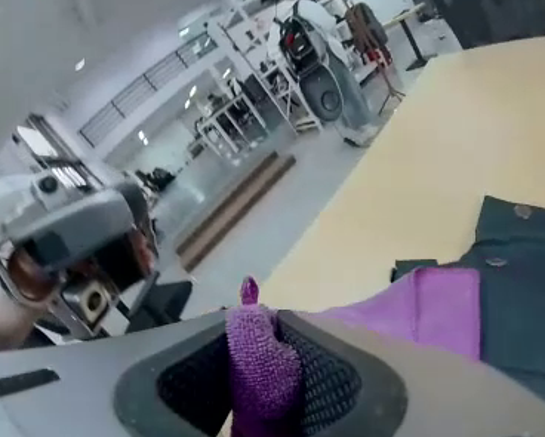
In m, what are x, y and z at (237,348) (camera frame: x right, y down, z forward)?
(-0.013, 0.051, 0.081)

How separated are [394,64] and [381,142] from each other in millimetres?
3827

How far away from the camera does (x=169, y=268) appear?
274.4cm

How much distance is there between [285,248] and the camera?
1829 mm

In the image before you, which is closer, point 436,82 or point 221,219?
point 436,82

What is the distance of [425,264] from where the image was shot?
0.583 ft

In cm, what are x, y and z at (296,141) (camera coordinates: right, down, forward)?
(35.5, -111.1, 310.3)

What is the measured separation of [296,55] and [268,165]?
149.9 centimetres

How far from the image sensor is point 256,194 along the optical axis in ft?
8.52

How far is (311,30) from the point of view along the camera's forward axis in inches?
53.37

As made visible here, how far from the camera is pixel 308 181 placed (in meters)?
2.27

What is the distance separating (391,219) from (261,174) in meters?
2.64

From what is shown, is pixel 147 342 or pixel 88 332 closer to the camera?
pixel 147 342

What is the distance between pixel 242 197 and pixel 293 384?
2674mm

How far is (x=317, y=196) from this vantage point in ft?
6.67

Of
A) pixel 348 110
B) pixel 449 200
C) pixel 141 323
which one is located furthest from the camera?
pixel 348 110

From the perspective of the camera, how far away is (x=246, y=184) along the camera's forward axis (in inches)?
111.18
